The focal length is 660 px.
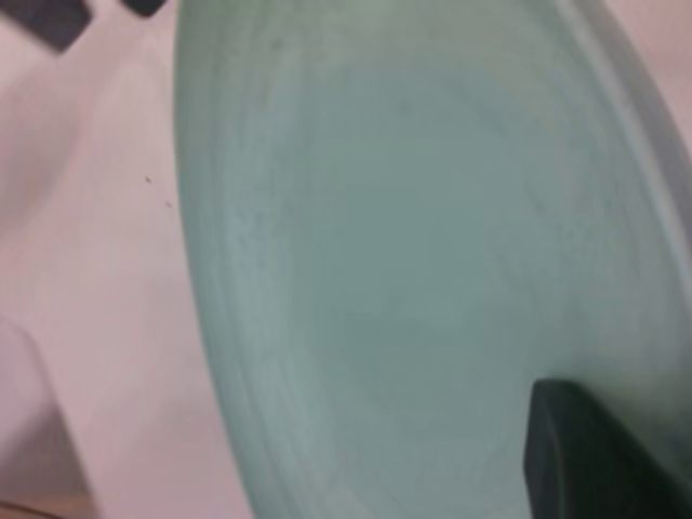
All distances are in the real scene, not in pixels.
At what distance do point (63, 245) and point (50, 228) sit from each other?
22mm

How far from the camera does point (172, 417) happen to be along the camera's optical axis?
1.275 feet

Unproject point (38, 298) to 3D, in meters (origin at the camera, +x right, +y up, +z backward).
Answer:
(-0.211, -0.024, -0.464)

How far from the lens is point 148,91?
463 millimetres

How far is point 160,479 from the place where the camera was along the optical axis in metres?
0.381

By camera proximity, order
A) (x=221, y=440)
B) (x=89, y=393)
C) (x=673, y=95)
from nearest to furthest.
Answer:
(x=673, y=95) < (x=221, y=440) < (x=89, y=393)

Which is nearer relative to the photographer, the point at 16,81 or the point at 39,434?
the point at 39,434

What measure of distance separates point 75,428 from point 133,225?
5.31 inches

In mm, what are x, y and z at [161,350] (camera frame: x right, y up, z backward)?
(-109, -53, -405)

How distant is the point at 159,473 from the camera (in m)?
0.383

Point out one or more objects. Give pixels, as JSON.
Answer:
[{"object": "plate", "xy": [434, 249]}]

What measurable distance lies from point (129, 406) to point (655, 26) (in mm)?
353

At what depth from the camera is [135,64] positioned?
47.7cm

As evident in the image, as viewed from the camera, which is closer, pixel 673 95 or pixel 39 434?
pixel 673 95

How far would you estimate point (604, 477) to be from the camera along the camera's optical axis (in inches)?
3.60

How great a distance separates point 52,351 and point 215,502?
166mm

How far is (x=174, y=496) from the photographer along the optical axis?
1.228ft

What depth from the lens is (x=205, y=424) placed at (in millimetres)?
377
